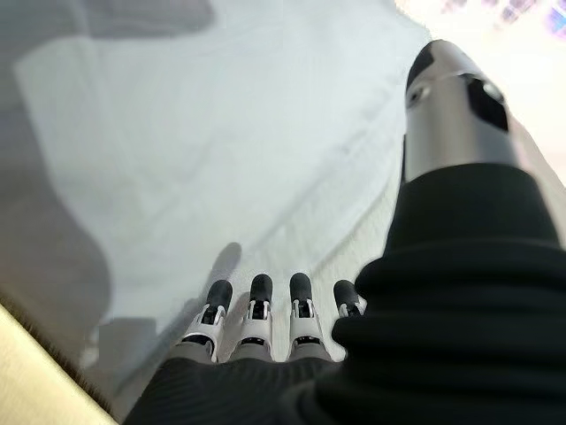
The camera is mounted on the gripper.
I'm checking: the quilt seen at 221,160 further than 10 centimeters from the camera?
yes

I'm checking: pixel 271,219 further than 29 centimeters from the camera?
no

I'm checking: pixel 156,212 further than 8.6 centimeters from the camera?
yes

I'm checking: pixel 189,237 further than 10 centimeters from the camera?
yes

